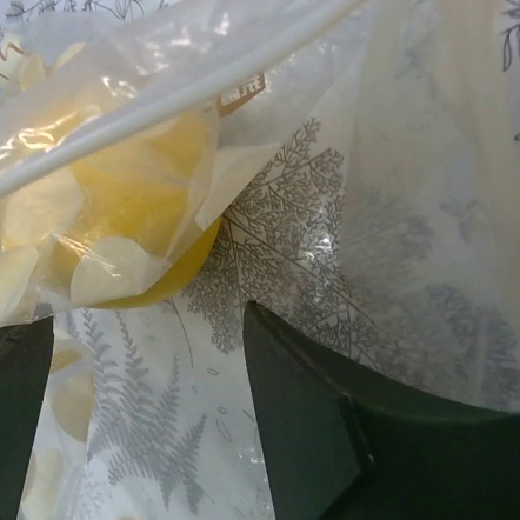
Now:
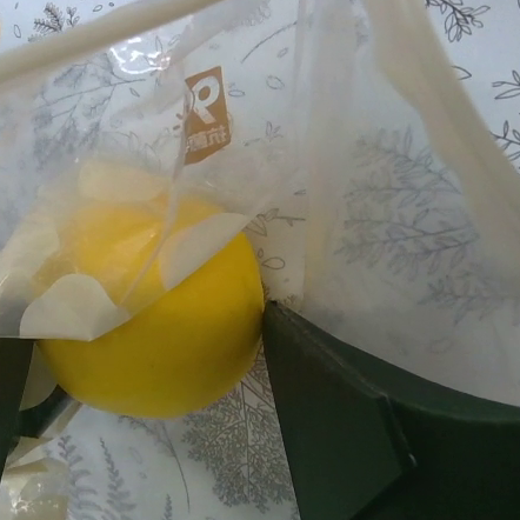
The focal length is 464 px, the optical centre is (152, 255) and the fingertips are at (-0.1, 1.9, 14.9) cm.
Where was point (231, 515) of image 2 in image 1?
[228, 362]
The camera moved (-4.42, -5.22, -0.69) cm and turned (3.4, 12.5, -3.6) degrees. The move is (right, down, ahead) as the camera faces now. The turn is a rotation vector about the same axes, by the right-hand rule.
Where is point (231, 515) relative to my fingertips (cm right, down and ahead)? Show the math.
Match in image 1: (228, 362)
Lens distortion: small
With the camera's turn undone = (228, 362) rotated by (-3.4, -12.5, 3.6) degrees = (119, 392)
Shift in y = 392 − 515 = -123 px
Pixels from centre = 392 − 255 = 137 px
Depth = (focal length × move down − pixels from centre × move ahead) / shift = (464 × (-5.22) − 137 × (-0.69)) / (-123) = (-2422.08 − (-94.53)) / (-123) = -2327.55 / (-123) = 18.9 cm
Right of the camera = (x − centre x) × depth / focal length = (231 − 152) × 18.9 / 464 = 3.2 cm
Down from the camera = (y − centre y) × depth / focal length = (515 − 255) × 18.9 / 464 = 10.6 cm
Offset = (right, down, depth) − fingertips = (3.2, 10.6, 18.9) − (-0.1, 1.9, 14.9) = (3.3, 8.7, 4.0) cm
If I closed now, would that point be between the fingertips? no
